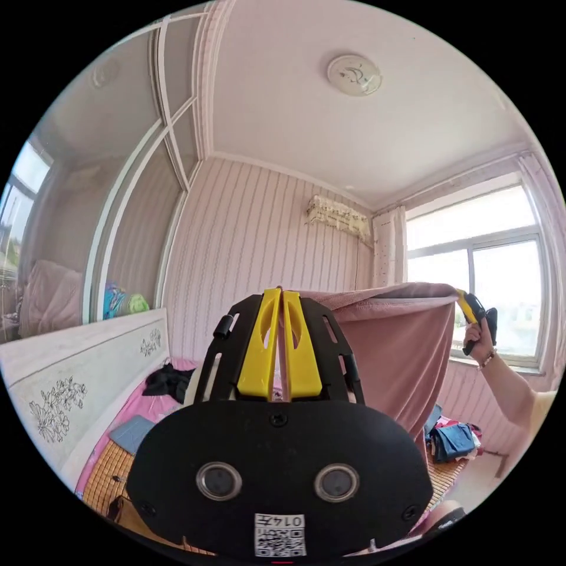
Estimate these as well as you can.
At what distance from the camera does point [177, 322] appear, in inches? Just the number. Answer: 56.5
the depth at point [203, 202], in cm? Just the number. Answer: 151.5
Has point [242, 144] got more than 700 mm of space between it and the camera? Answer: Yep
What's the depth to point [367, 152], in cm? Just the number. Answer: 127.6
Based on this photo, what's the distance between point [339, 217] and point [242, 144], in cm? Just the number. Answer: 145.0
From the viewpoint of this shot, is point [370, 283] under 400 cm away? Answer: Yep
